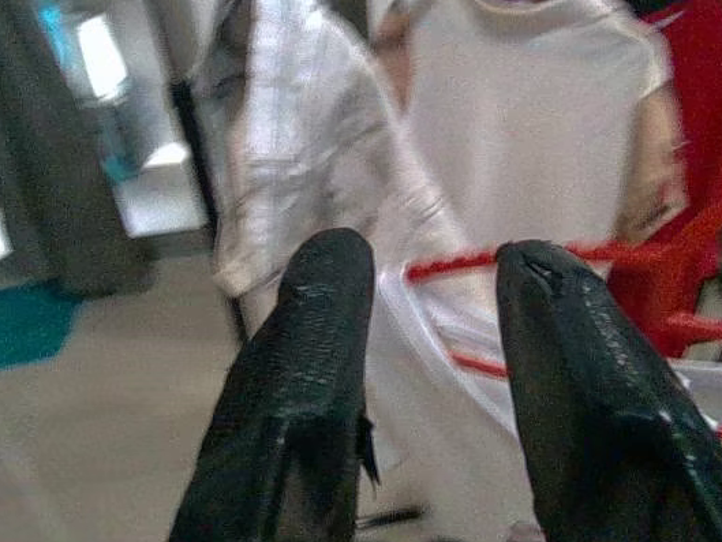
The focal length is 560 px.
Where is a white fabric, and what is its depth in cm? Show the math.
Position in the image: (528, 89)
Edge pixels: (411, 92), (632, 130)
Size in pixels = sqrt((632 - 411)^2 + (130 - 92)^2) = 224 px
Real size: about 27.0 cm
Depth = focal length * real size / size in pixels = 560 * 27.0 / 224 = 67.5 cm
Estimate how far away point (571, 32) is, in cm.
56.9
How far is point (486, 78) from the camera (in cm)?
64.9
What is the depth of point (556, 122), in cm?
62.2
